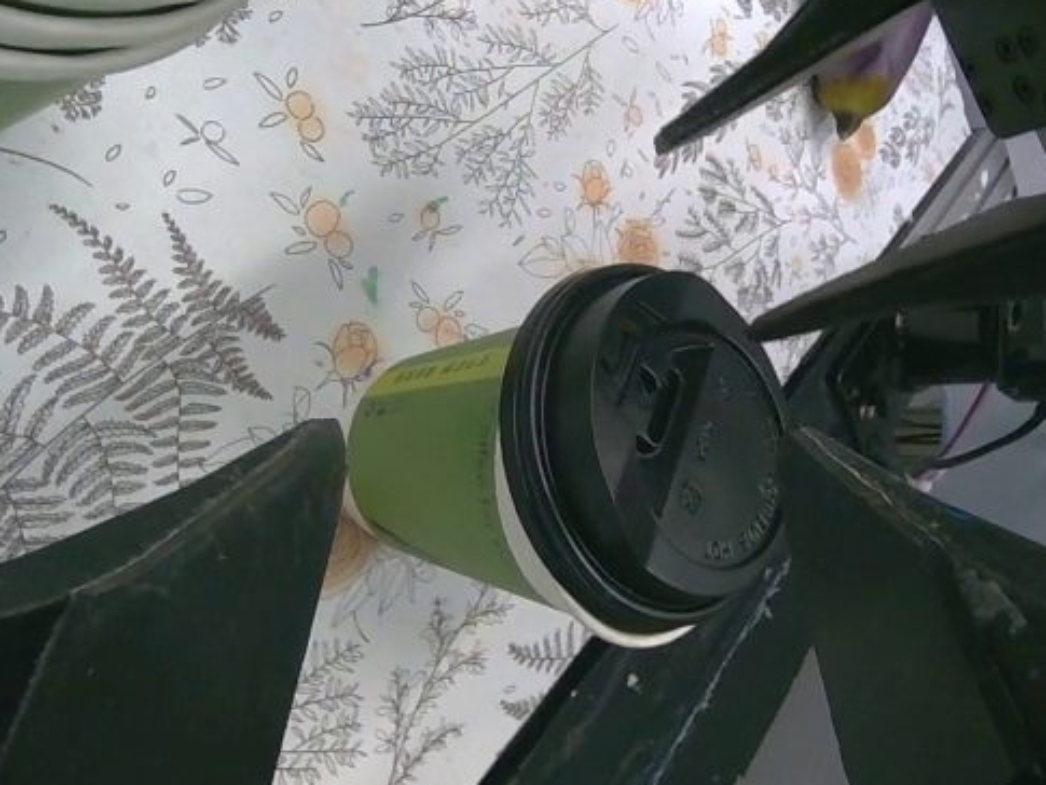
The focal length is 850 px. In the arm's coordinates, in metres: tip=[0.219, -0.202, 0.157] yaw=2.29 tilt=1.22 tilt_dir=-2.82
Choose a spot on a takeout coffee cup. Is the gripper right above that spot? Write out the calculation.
Takeout coffee cup: at (576, 458)
Going straight down, the gripper lands at: (220, 459)
Error right in the image: about 0.023 m
Error up in the image: about -0.001 m
Image right, in the arm's axes = (cos(yaw), sin(yaw)) = (cos(2.29), sin(2.29)) = (-0.659, 0.752)
Image up, in the arm's axes = (-sin(yaw), cos(yaw)) = (-0.752, -0.659)
Move = error right * image right + error up * image up = 0.023 * (-0.659, 0.752) + (-0.001) * (-0.752, -0.659) = (-0.014, 0.018) m
New position = tip + move = (0.219, -0.202) + (-0.014, 0.018) = (0.205, -0.184) m
Length of the move = sqrt((-0.014)^2 + 0.018^2) = 0.023 m
Lined up (within 0.02 m)? 0.023 >= 0.02, so no
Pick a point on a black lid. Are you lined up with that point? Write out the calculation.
Black lid: at (650, 393)
Going straight down, the gripper lands at: (220, 459)
Error right in the image: about 0.044 m
Error up in the image: about 0.014 m
Image right, in the arm's axes = (cos(yaw), sin(yaw)) = (cos(2.29), sin(2.29)) = (-0.659, 0.752)
Image up, in the arm's axes = (-sin(yaw), cos(yaw)) = (-0.752, -0.659)
Move = error right * image right + error up * image up = 0.044 * (-0.659, 0.752) + 0.014 * (-0.752, -0.659) = (-0.040, 0.024) m
New position = tip + move = (0.219, -0.202) + (-0.040, 0.024) = (0.179, -0.178) m
Length of the move = sqrt((-0.040)^2 + 0.024^2) = 0.047 m
Lined up (within 0.02 m)? 0.047 >= 0.02, so no
